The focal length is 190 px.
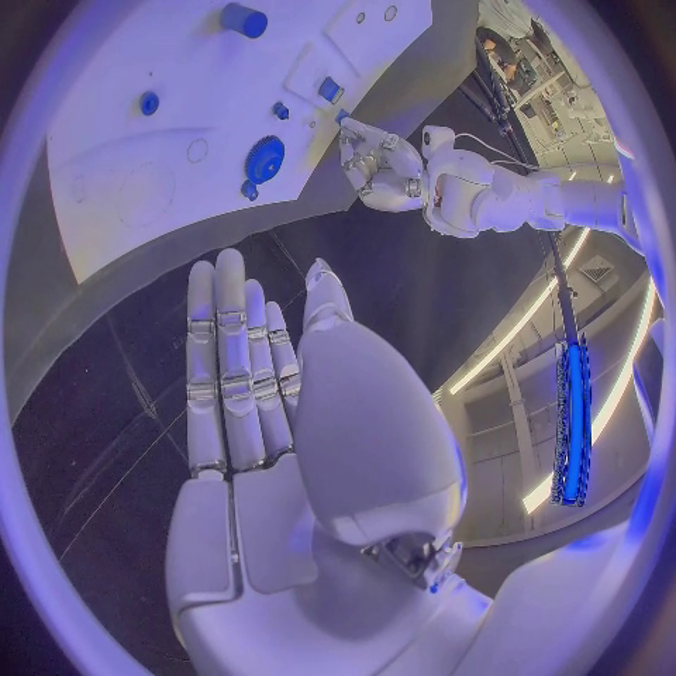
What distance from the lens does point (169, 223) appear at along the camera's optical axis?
165 millimetres

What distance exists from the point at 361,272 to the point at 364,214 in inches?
8.92

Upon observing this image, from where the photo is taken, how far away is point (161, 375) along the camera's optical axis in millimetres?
538

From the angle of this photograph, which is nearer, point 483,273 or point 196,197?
point 196,197

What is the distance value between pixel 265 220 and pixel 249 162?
0.167m

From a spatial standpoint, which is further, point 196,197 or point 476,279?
point 476,279

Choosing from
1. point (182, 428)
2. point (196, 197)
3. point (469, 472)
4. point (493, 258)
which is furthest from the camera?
point (469, 472)

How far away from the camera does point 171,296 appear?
0.618 metres

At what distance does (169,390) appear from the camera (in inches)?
21.61

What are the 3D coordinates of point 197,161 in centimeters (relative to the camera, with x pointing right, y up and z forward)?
(-14.1, 14.9, 14.0)

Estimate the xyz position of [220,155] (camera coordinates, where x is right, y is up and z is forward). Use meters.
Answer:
(-0.125, 0.165, 0.157)

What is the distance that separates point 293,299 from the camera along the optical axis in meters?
0.946

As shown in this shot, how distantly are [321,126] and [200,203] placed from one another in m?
0.206

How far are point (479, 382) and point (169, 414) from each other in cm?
348.5

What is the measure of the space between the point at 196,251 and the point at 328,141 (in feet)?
0.911

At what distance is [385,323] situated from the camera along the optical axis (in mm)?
1002

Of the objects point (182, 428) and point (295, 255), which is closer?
point (182, 428)

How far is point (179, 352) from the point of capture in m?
0.602

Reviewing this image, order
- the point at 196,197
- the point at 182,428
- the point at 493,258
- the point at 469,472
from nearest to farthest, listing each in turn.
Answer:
the point at 196,197
the point at 182,428
the point at 493,258
the point at 469,472

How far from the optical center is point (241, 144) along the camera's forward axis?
16.7 centimetres

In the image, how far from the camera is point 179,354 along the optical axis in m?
0.601

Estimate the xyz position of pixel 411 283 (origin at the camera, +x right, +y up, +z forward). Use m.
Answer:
(0.407, 0.217, 0.901)

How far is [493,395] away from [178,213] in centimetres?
341.6
